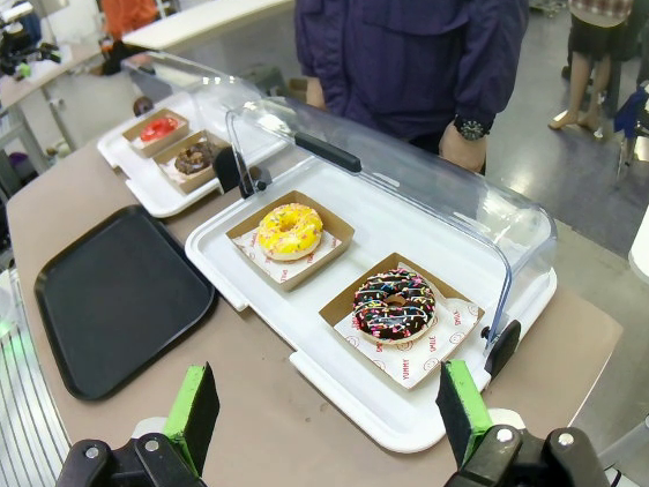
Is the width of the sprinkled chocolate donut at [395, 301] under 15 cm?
yep
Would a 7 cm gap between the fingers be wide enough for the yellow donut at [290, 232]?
nope
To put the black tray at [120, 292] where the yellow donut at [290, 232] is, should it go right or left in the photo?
right
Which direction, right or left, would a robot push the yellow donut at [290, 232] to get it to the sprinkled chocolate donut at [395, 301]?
right
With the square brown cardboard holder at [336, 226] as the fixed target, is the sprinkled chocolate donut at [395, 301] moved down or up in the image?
up
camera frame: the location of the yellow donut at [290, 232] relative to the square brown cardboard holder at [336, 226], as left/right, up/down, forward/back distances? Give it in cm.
left by 6.2; down by 0.8; back by 1.8
